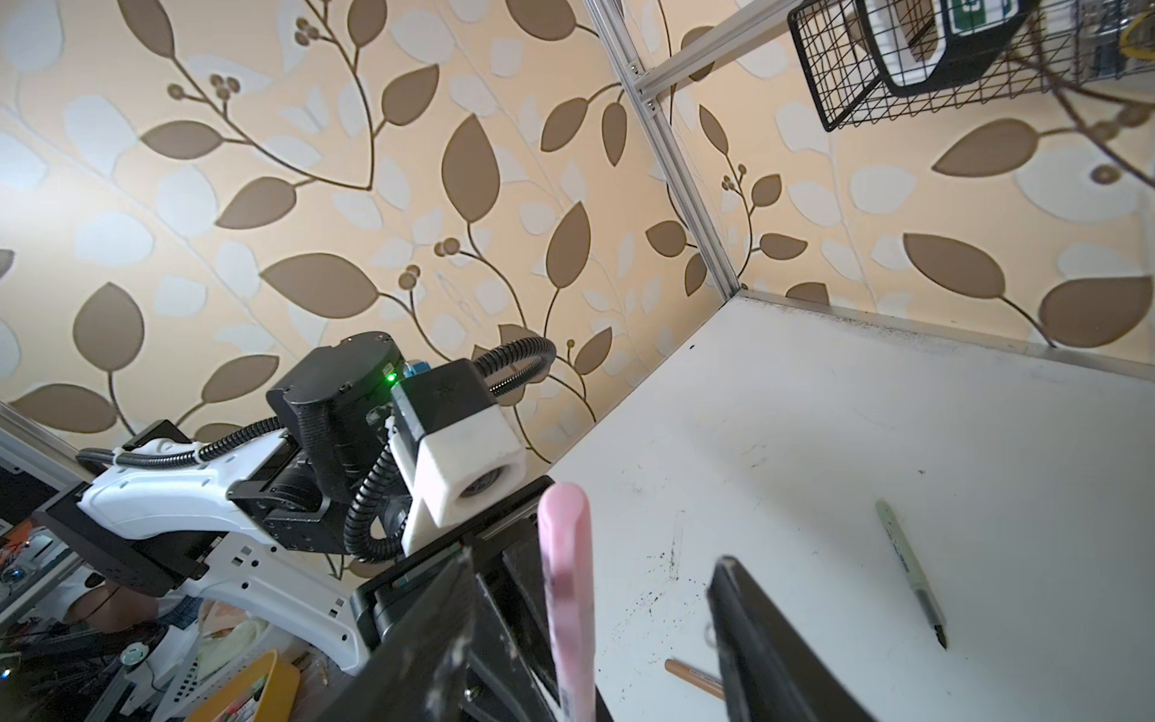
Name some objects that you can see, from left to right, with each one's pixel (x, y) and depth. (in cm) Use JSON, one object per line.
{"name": "yellow plastic container", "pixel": [289, 681], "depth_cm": 71.8}
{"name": "green marker", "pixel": [915, 577], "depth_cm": 35.4}

